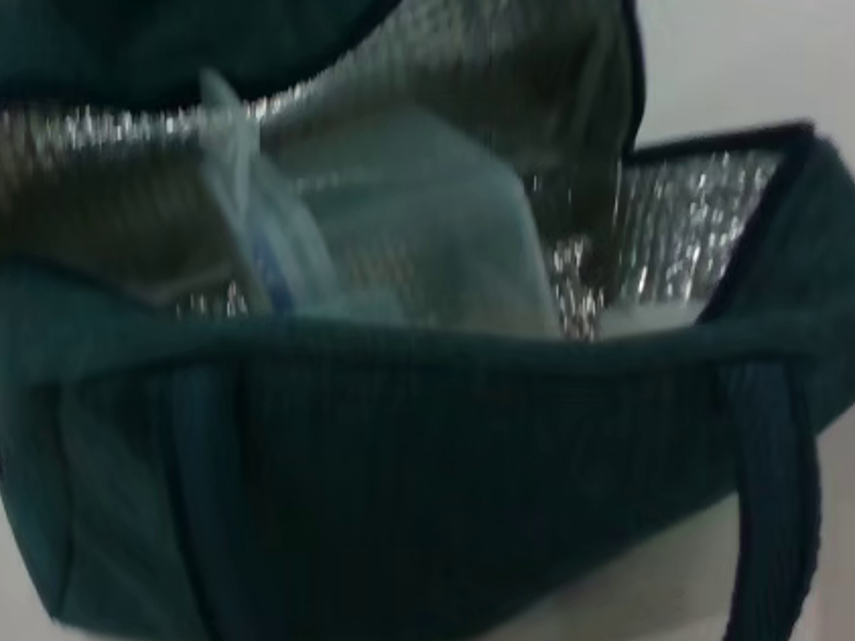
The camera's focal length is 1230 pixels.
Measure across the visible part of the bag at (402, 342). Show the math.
True span ≈ 23.0 cm
Endpoints: (15, 531), (820, 140)
Apparent span = sqrt((820 - 15)^2 + (531 - 140)^2) = 895 px
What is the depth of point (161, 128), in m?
0.329
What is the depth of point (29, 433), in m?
0.288
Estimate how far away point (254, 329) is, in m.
0.247
